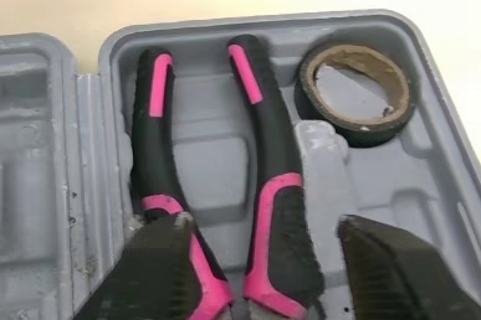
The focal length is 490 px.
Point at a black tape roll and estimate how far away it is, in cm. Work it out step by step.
Location: (362, 132)
Endpoints: (301, 62), (406, 122)
Apparent size = √((406 - 301)² + (122 - 62)²) = 121 px
Actual size ≈ 4.2 cm
Depth = focal length · actual size / apparent size = 490 · 4.2 / 121 = 17.0 cm
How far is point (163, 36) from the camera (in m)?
0.170
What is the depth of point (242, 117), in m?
0.169
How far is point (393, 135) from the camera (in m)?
0.168
